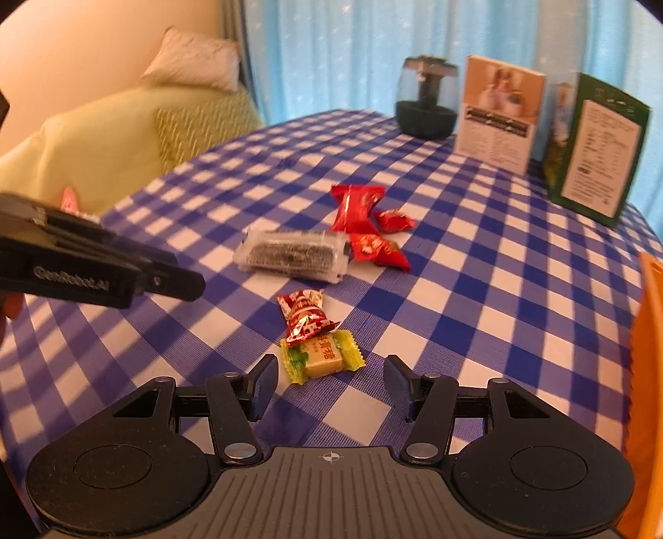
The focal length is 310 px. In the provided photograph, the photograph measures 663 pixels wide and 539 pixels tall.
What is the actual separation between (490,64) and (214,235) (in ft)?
1.568

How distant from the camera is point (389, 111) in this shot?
0.873 meters

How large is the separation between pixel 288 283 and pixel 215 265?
69 millimetres

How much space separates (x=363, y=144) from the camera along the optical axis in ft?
1.559

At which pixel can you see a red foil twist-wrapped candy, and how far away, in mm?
(305, 316), 190 mm

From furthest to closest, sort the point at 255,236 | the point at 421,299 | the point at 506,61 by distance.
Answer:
the point at 506,61, the point at 255,236, the point at 421,299

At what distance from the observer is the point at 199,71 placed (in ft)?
3.302

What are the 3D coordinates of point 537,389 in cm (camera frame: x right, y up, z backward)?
(13.4, -6.7, -15.8)

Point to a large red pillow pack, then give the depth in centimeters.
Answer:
(355, 208), 25.9 centimeters

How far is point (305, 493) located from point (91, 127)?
1.318 m

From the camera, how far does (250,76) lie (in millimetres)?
1204

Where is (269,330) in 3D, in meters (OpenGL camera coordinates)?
(-0.039, -0.030, -0.200)

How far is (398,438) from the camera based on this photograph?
145 mm

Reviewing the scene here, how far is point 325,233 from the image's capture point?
244mm

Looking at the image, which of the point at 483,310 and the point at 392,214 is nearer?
the point at 483,310

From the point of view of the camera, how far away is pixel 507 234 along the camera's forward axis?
0.932ft

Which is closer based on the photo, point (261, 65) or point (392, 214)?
point (392, 214)

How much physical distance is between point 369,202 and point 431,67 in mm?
402

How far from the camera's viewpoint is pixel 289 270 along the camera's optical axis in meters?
0.231

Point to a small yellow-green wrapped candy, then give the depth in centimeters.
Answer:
[322,357], 17.2 centimeters
